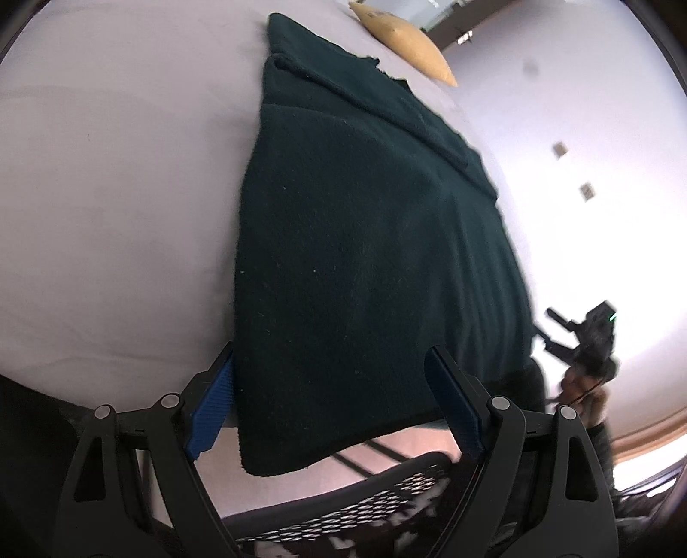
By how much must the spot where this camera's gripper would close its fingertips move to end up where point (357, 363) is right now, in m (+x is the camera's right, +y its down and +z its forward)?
(0.012, 0.005, 0.006)

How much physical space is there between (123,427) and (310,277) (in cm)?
10.5

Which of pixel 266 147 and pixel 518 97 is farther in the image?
pixel 518 97

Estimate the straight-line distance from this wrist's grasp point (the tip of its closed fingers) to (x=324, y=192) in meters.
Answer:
0.093

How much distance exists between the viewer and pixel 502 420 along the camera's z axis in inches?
2.39

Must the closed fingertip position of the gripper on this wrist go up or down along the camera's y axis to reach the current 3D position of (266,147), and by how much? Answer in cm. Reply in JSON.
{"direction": "up", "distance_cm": 11.8}

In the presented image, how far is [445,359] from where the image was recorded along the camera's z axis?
96 mm

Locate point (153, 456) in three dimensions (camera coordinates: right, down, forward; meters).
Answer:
(-0.046, 0.042, 0.046)

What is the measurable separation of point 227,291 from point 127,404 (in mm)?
72

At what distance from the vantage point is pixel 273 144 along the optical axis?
0.465ft

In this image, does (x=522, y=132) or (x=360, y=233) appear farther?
(x=522, y=132)

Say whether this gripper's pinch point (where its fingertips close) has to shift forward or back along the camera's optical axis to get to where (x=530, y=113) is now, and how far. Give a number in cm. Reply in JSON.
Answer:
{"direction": "forward", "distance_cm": 113.1}

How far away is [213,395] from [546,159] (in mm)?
2092

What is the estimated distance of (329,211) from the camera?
0.148 metres

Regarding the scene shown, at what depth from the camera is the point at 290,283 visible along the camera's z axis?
0.128 m

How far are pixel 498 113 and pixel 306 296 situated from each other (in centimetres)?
229.9

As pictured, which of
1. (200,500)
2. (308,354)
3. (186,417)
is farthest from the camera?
(308,354)

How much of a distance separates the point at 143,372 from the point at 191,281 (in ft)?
0.153

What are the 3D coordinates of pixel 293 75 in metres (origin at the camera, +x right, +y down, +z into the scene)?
(-0.036, -0.188, 0.182)

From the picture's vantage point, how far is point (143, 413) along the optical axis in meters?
0.062

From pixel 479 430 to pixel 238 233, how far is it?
0.429 feet

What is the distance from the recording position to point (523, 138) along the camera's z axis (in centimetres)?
134.7

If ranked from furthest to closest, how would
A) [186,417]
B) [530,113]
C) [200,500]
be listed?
[530,113] > [186,417] > [200,500]

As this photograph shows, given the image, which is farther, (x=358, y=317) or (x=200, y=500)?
(x=358, y=317)

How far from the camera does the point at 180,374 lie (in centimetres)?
9.9

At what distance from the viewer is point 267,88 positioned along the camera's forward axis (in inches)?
6.22

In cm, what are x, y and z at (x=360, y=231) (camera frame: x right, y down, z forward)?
(1.5, -3.3, 15.5)
